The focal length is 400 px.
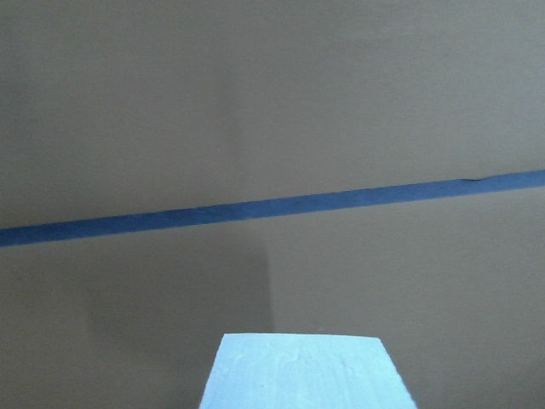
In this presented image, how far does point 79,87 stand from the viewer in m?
0.22

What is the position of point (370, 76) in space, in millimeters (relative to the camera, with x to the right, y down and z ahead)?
(58, -78, 236)

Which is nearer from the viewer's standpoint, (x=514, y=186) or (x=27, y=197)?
(x=27, y=197)

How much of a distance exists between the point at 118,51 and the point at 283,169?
115mm

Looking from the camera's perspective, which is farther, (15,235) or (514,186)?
(514,186)

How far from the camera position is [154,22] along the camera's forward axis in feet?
0.74

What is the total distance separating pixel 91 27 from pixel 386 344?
24.9 centimetres

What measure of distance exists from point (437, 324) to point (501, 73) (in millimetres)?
158

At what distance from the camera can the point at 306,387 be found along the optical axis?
4.90 inches

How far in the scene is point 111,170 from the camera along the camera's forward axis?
0.22 m

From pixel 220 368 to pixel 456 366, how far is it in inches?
6.59

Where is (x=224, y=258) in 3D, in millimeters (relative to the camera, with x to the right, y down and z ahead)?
(-28, 30, 226)

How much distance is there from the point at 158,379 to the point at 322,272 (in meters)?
0.11

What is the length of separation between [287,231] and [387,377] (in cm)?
11.2

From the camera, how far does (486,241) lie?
0.24m

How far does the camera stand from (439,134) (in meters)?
0.24

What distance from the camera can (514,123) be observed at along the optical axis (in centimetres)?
24.3

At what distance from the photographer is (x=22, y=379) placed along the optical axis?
215mm

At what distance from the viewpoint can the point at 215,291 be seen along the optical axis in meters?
0.23

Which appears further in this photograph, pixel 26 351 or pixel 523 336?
pixel 523 336

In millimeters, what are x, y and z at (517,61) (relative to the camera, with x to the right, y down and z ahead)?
(152, -90, 245)
